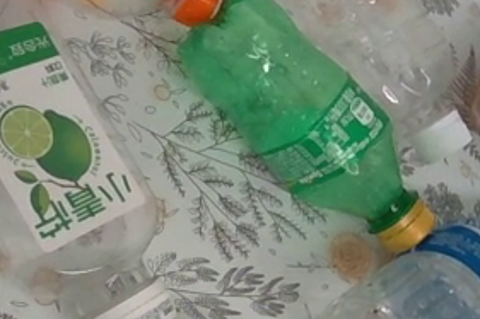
**Which side of the frame should the arm head for if it wants to avoid the lime-labelled bottle at pixel [64, 197]: left or right?**
right

**Reading the image from its right edge, does the lime-labelled bottle at pixel [64, 197] come later than the green bottle at pixel [321, 135]?**
yes

